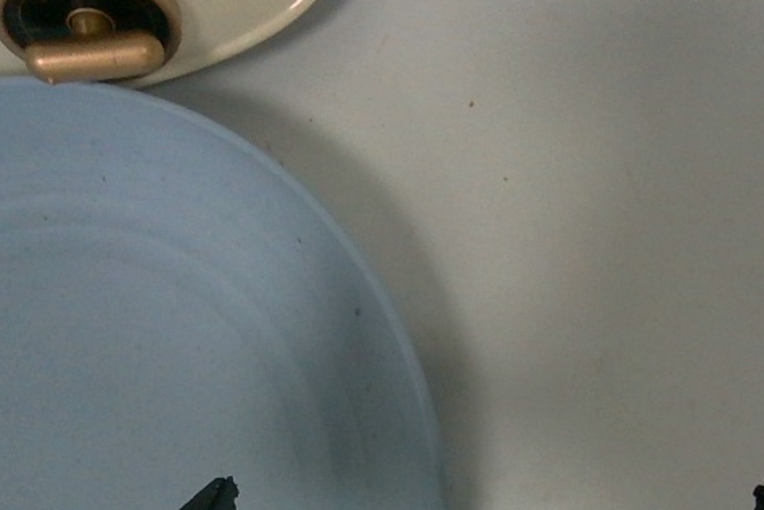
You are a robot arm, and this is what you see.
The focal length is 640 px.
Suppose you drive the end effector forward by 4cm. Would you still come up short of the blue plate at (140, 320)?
Yes.

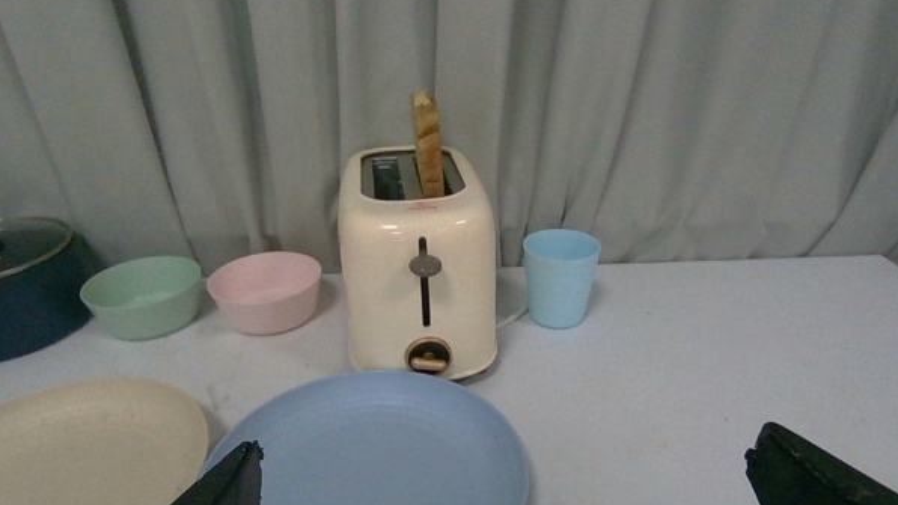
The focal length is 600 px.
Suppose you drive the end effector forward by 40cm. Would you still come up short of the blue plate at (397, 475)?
No.

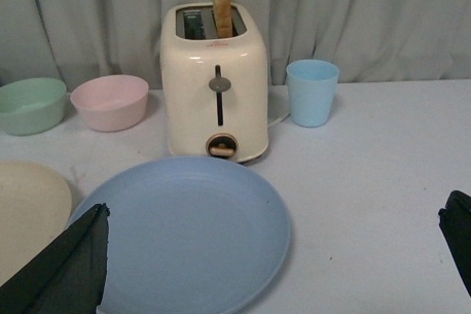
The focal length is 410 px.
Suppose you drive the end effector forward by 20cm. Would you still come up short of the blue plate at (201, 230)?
Yes.

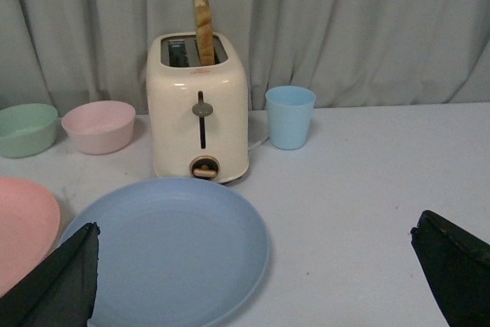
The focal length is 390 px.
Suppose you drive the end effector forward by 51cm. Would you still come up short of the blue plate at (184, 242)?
No.

